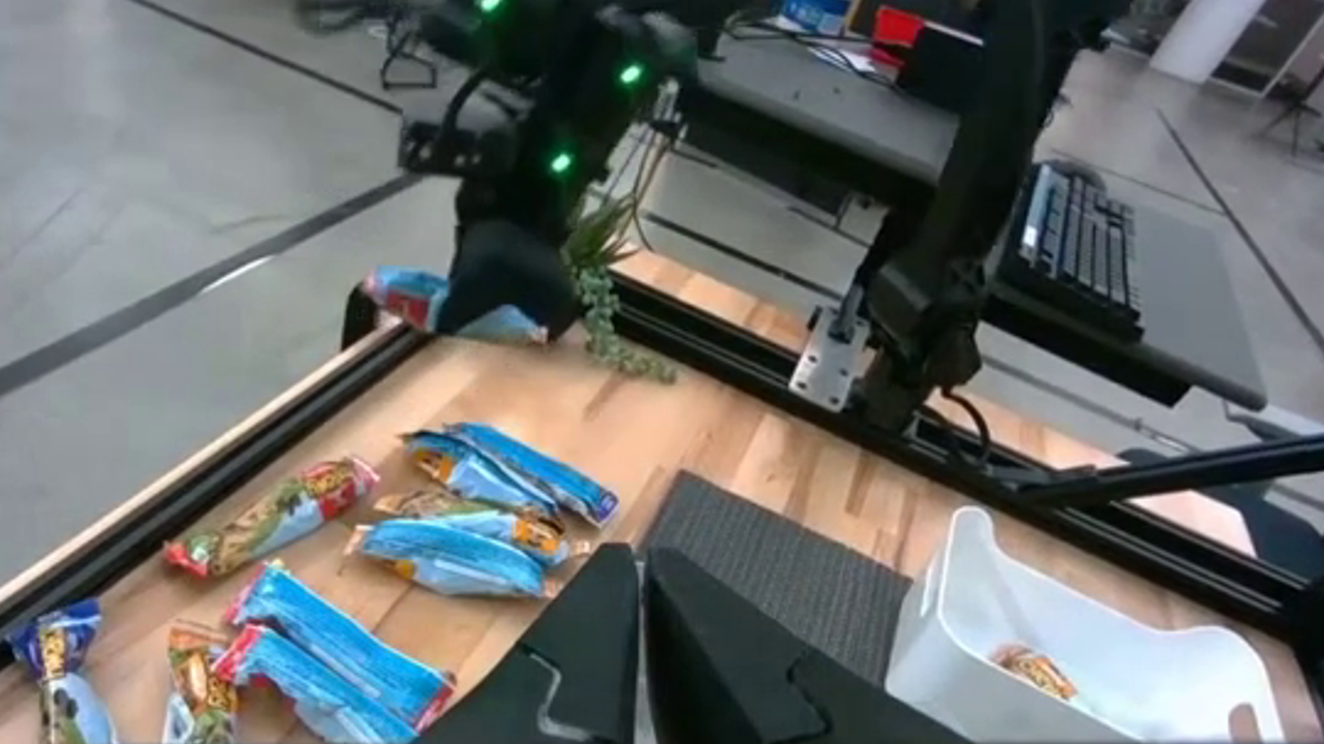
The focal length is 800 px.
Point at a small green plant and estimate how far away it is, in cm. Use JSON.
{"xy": [595, 246], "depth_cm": 68.3}
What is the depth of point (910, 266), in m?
0.61
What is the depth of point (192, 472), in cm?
48.5
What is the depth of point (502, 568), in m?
0.47
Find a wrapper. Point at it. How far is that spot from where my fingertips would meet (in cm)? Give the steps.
Where the fingertips would meet: at (640, 578), depth ≈ 11.0 cm
Wrapper: at (310, 497), depth ≈ 48.3 cm
Forward = object depth − fingertip depth = 48.3 − 11.0 = 37.3 cm
Right of the fingertips ≈ -16.6 cm
Down from the fingertips ≈ 1.6 cm
Total distance = √(forward² + right² + down²) = √(37.3² + (-16.6)² + 1.6²) = 40.9 cm
